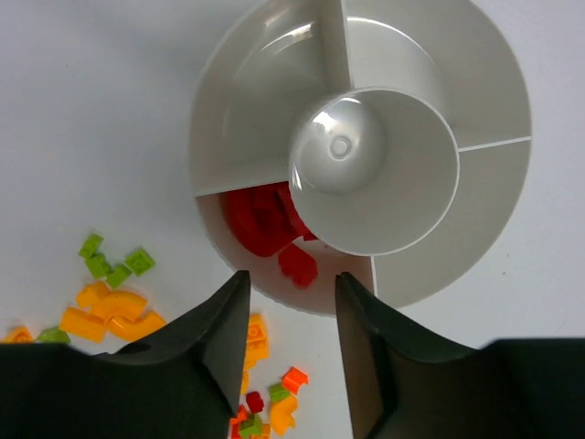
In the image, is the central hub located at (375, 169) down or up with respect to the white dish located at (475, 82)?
down

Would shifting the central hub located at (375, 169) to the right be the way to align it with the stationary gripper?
No.

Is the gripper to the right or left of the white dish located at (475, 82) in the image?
left

